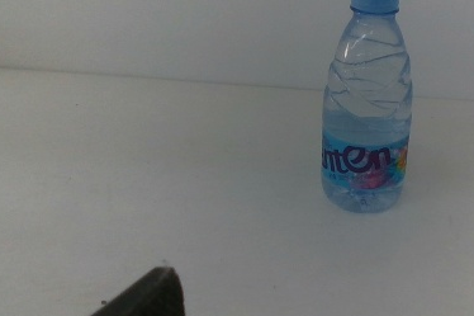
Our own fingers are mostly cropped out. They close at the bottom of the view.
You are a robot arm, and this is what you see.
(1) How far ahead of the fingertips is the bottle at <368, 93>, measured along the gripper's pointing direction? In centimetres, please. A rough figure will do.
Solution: Approximately 28 cm.
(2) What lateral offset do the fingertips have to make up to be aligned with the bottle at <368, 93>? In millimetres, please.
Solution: 20 mm right.
